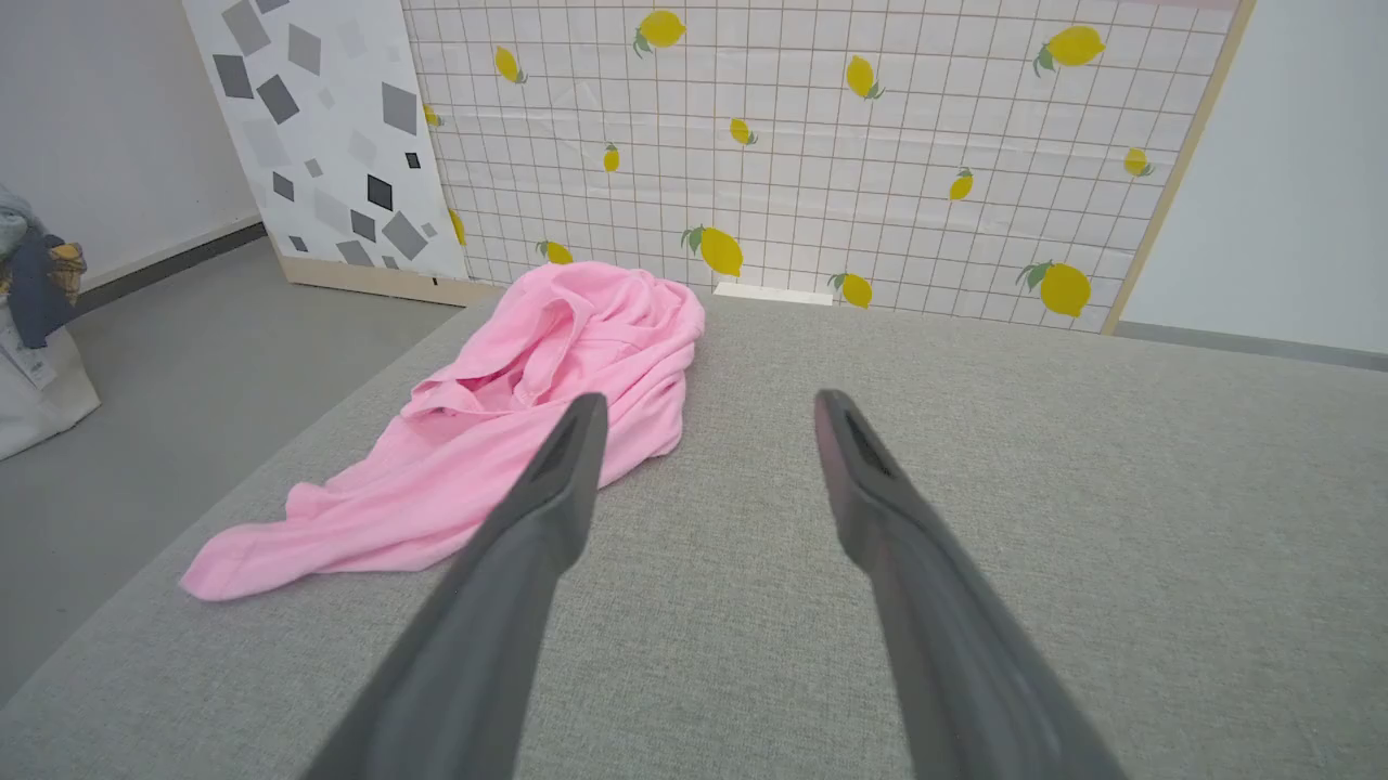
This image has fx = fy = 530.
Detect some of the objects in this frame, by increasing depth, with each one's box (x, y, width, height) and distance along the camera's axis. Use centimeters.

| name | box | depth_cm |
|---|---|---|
| pink cloth | [181, 263, 524, 337] | 27.3 |
| lemon print grid board | [406, 0, 831, 332] | 78.0 |

